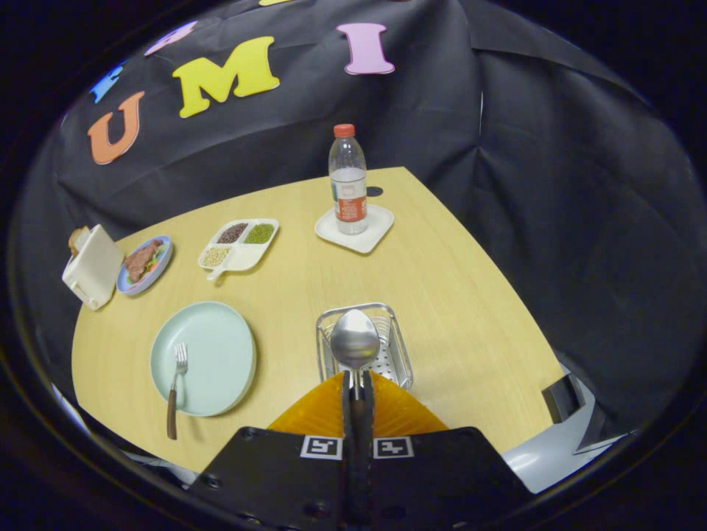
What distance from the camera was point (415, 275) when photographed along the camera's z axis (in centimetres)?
36.3

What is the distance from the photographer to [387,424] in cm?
7.7

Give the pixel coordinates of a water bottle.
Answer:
(348, 180)

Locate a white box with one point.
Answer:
(92, 267)

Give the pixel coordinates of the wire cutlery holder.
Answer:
(398, 346)

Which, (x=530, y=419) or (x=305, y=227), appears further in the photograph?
(x=305, y=227)

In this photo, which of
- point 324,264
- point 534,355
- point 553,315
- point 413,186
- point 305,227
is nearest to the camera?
point 534,355

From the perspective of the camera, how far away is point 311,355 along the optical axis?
27.3cm

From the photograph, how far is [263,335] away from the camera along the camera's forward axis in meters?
0.299

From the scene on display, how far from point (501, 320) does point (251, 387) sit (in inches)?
13.79

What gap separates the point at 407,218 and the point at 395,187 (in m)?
0.164

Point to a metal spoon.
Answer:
(355, 342)

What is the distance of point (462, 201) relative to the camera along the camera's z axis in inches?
37.45

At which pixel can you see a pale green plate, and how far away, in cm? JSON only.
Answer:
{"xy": [216, 354], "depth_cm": 27.1}

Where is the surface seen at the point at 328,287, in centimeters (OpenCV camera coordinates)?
(-3.8, 3.8, 36.0)

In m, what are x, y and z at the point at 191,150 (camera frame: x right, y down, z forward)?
(-0.567, -0.458, 0.570)

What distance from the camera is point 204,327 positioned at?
304mm

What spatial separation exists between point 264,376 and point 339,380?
0.611 ft

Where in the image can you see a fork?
[176,387]

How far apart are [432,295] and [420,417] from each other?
26.5 cm

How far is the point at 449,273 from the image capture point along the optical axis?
35.8cm

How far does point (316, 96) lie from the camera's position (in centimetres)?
57.9

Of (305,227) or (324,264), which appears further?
(305,227)
